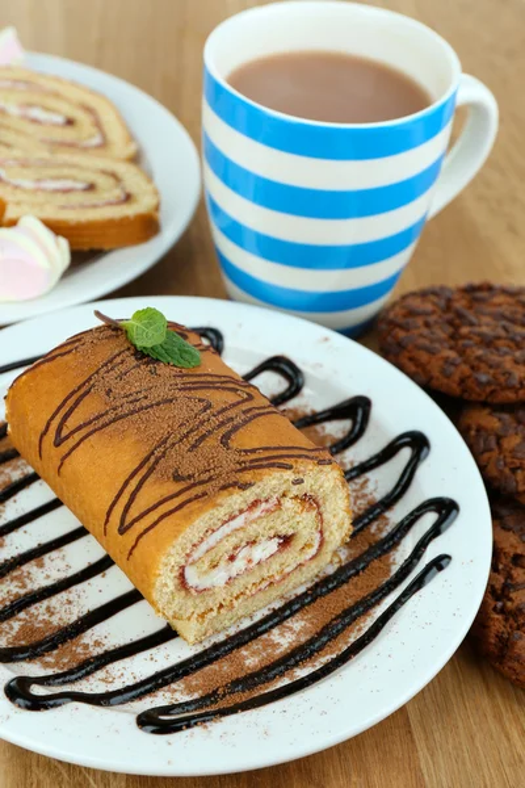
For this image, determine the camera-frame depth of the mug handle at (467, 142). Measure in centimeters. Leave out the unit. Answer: 53.1
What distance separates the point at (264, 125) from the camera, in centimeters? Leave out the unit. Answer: 46.4
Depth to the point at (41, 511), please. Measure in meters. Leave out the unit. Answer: 0.466
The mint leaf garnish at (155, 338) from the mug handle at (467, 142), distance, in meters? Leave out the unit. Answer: 0.163
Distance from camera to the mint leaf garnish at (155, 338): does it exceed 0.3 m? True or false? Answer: true
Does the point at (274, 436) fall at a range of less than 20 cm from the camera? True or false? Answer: false
